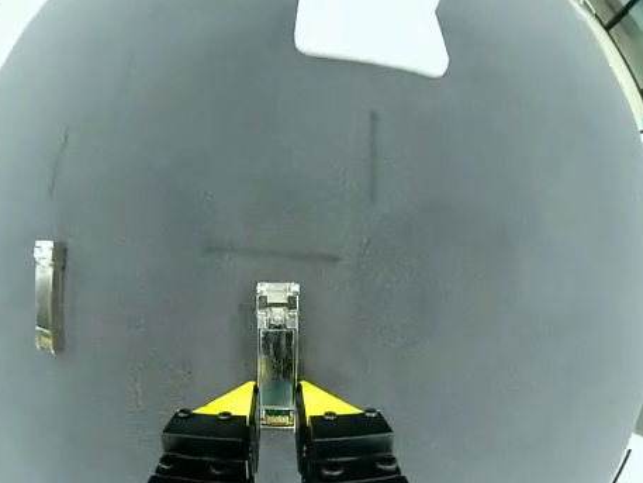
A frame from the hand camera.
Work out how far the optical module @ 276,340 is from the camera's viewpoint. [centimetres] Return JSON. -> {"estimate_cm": 10.7}
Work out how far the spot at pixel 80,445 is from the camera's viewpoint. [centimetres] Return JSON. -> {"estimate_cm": 9.1}
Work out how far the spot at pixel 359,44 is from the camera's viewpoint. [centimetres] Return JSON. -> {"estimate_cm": 12.8}
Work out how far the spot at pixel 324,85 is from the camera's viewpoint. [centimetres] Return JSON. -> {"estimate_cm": 12.8}
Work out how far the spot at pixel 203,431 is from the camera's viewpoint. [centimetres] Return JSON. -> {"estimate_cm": 6.4}
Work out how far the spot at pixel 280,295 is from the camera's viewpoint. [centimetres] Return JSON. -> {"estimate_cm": 11.0}
